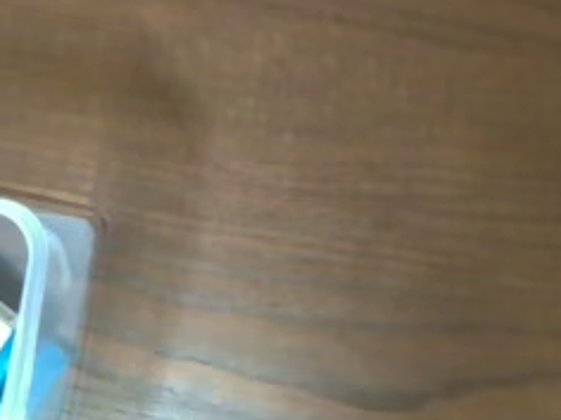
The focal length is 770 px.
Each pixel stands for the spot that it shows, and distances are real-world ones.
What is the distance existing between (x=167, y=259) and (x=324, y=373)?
93mm

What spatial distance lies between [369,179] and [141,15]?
0.456ft

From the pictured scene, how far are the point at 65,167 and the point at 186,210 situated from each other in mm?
65

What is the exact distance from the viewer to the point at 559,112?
1.186ft

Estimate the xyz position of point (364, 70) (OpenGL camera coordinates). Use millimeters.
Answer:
(41, 68, -369)

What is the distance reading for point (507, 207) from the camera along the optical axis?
0.36 meters

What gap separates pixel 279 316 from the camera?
1.233 feet

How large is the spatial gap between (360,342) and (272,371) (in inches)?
1.73

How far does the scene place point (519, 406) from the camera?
0.37m

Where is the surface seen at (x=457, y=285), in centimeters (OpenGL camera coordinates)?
(8.3, -3.5, -36.8)

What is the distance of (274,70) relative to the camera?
37.3cm

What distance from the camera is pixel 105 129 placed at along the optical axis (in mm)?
381

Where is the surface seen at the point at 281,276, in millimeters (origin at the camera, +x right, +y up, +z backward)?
(1, -31, -375)

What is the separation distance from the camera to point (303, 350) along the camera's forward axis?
37.5 cm

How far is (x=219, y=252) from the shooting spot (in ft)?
1.24

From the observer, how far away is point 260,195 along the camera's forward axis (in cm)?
37.5

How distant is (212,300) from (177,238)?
1.35 inches

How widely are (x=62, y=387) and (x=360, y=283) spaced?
15.3 cm
